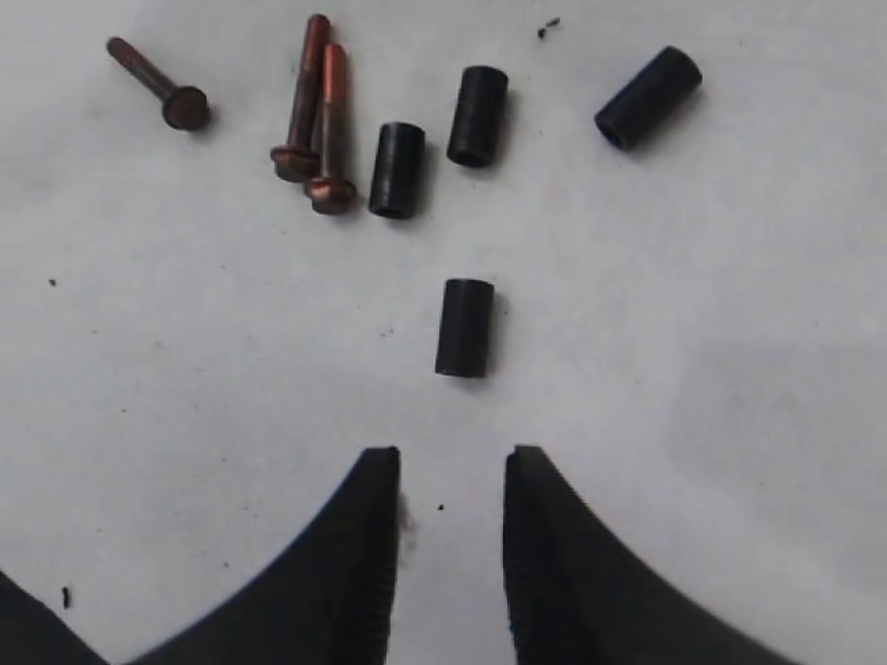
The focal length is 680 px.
What's the camera depth reading for the black cylindrical sleeve? No need to be exact. Don't use digits.
Nine inches

Tell me if the black cylindrical sleeve would slide into a 2 inches opening without touching the sides. Reply YES or NO.
YES

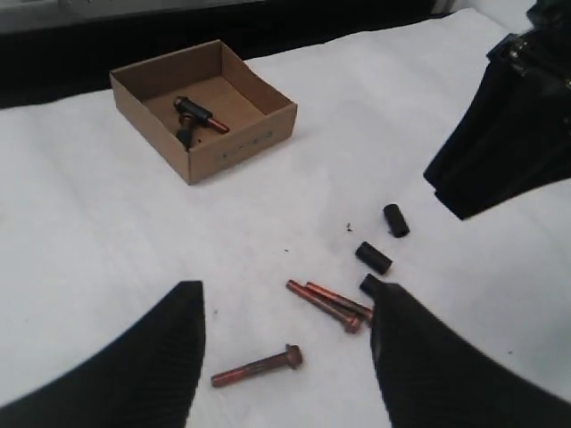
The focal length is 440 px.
What's the camera depth reading for the cardboard box? No need to be exact. Don't use digits.
Nineteen inches

Tell me if the cardboard box would slide into a 8 inches opening without touching the sides. Reply YES or NO.
YES

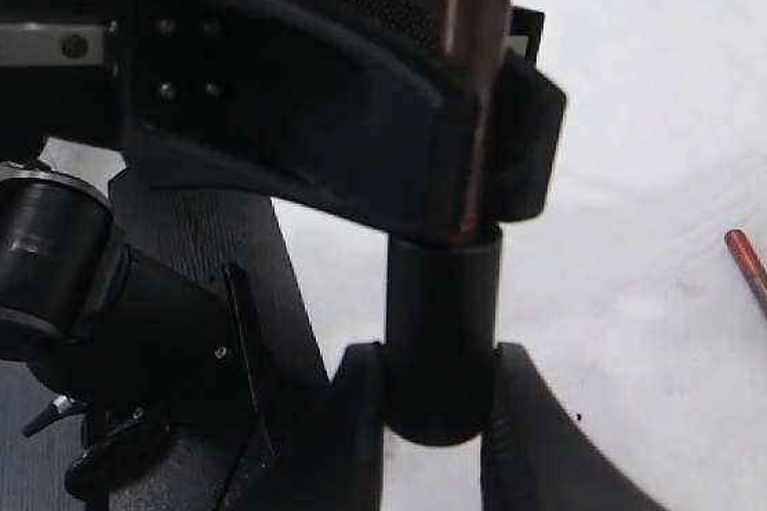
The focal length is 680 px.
What's the camera depth reading for the black sleeve? No need to be exact. Don't use digits.
Four inches

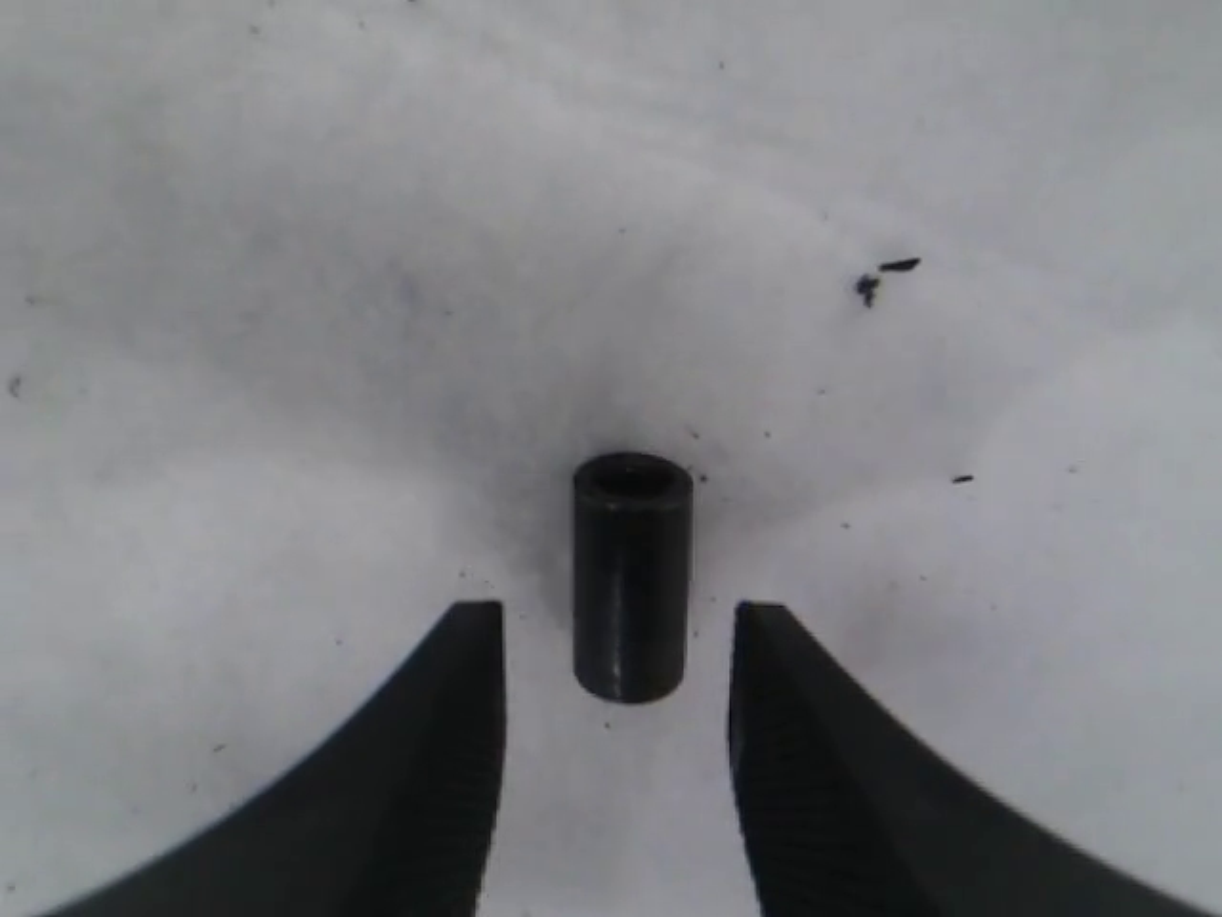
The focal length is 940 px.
What's the camera depth reading for the white cloth? No need to be exact. Don't use digits.
Five inches

